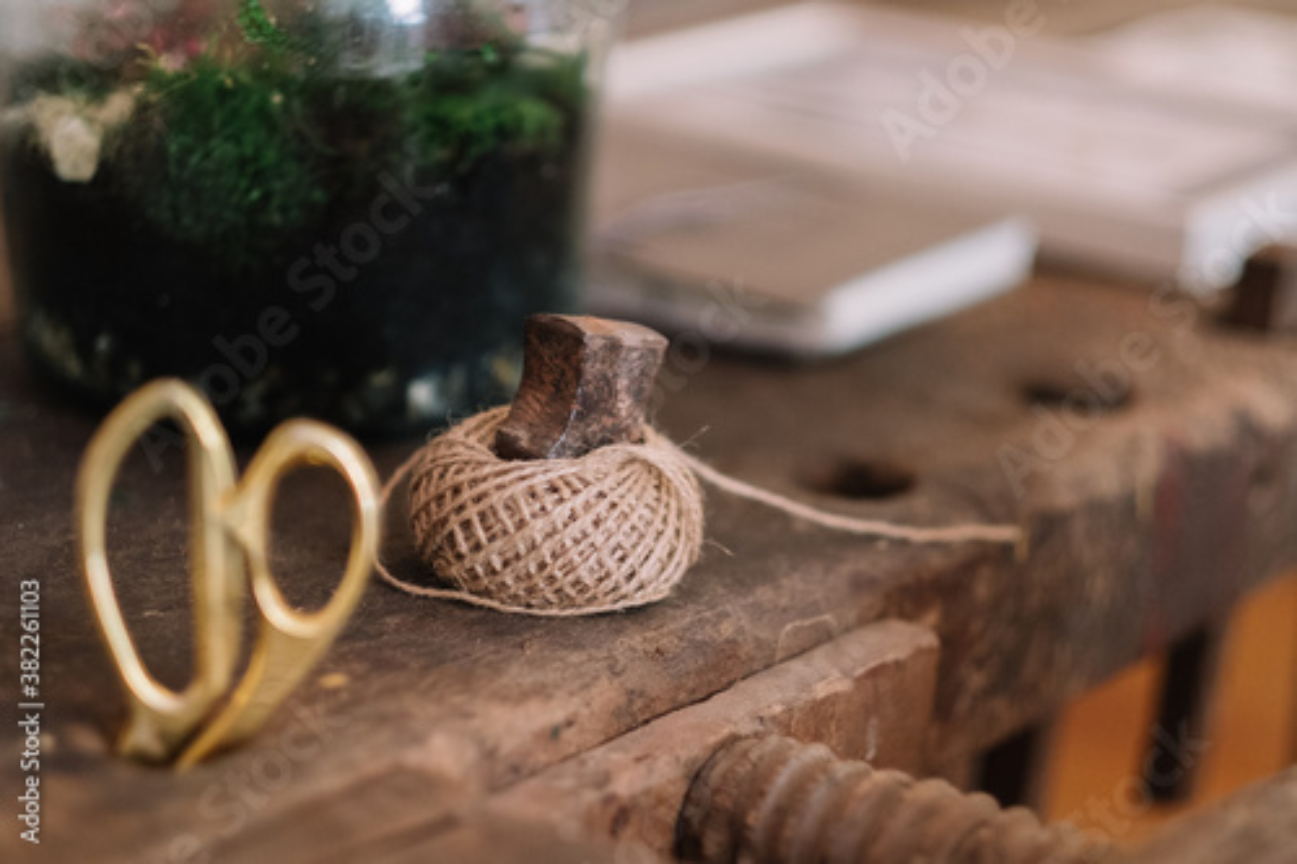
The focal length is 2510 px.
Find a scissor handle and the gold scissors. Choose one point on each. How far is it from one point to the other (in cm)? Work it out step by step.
Scissor handle: at (208, 566), depth ~ 52.3 cm
Gold scissors: at (221, 572), depth ~ 52.4 cm
Difference across the image ~ 0.3 cm
Depth difference = 52.4 - 52.3 = 0.1 cm
Total distance = sqrt(difference across the image**2 + depth difference**2) = sqrt(0.3**2 + 0.1**2) = 0.3 cm
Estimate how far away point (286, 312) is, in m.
0.683
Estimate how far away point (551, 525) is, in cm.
59.4
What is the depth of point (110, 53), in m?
0.657
